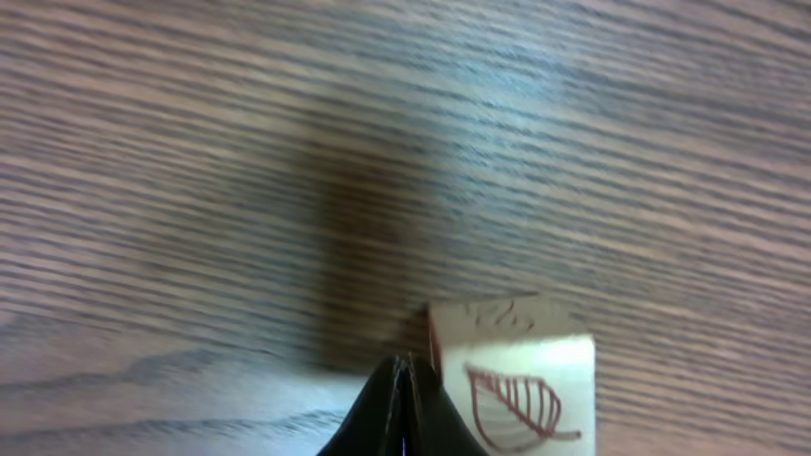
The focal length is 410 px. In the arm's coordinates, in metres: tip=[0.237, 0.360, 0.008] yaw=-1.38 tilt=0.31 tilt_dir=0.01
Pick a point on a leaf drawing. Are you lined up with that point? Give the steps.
Leaf drawing: at (516, 403)
Where the gripper would land: (398, 350)
Offset right in the picture: about 0.023 m
Offset up in the picture: about 0.000 m
Picture right, in the arm's axes = (cos(yaw), sin(yaw)) = (cos(-1.38), sin(-1.38)) = (0.190, -0.982)
Picture up, in the arm's axes = (-sin(yaw), cos(yaw)) = (0.982, 0.190)
Move = offset right * picture right + offset up * picture up = 0.023 * (0.190, -0.982) + 0.000 * (0.982, 0.190) = (0.004, -0.023) m
New position = tip + move = (0.237, 0.360) + (0.004, -0.023) = (0.241, 0.337) m
Length of the move = sqrt(0.004^2 + (-0.023)^2) = 0.023 m
Lined up (within 0.02 m)? 0.023 >= 0.02, so no
